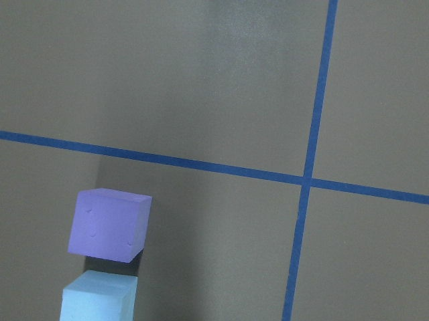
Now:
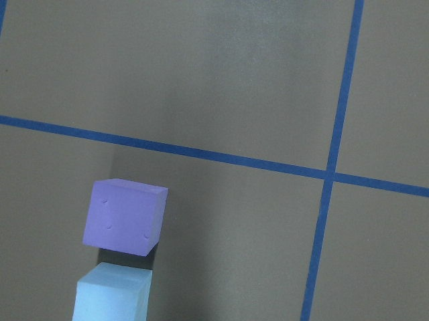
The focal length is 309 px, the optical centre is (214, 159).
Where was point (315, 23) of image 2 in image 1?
[290, 37]
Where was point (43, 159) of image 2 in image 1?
[29, 170]
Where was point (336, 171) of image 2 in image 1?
[313, 177]
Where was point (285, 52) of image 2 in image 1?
[262, 64]
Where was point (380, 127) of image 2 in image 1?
[353, 134]
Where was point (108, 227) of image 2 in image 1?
[93, 235]
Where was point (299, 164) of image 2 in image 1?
[277, 171]
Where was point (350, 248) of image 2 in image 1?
[328, 251]
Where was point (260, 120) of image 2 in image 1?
[239, 129]
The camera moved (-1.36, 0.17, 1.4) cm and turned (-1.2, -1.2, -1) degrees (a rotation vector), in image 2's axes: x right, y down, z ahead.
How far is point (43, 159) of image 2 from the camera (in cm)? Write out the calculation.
In image 1: (29, 170)
Lens distortion: small
Corrected for the turn = (29, 170) rotated by (1.2, 1.2, 1) degrees = (38, 160)
Shift in x = 38 - 43 = -5 px, too small to triangulate
Depth by eye ≈ 35.4 cm
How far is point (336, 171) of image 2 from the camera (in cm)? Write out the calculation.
In image 1: (313, 177)
Lens distortion: small
Corrected for the turn = (313, 177) rotated by (1.2, 1.2, 1) degrees = (320, 172)
Shift in x = 320 - 336 = -16 px
Pixels from centre = 320 - 214 = 106 px
Depth = (focal length × move right - pixels from centre × move ahead) / shift = (309 × (-1.36) - 106 × 1.4) / (-16) = (-420.24 - 148.4) / (-16) = -568.64 / (-16) = 35.5 cm
